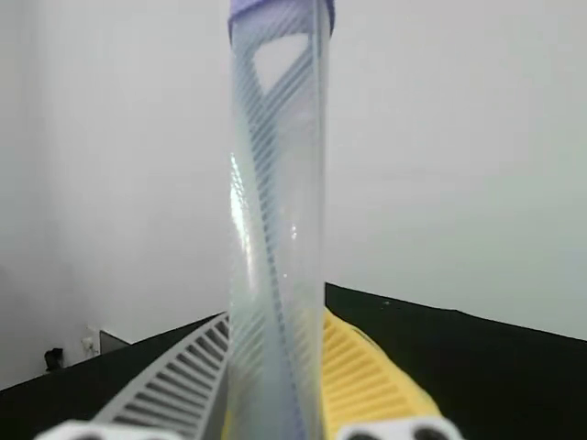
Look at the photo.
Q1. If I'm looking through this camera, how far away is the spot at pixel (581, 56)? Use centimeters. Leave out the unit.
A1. 43.9

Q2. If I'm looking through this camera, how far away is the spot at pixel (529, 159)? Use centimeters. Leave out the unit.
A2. 48.2

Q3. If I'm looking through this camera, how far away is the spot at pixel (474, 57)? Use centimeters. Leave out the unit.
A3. 49.9

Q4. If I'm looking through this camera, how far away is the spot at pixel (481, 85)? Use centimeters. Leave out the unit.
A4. 49.9

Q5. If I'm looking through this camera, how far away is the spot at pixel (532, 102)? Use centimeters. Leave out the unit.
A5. 47.2

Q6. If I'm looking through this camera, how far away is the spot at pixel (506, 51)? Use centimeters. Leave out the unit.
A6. 47.9

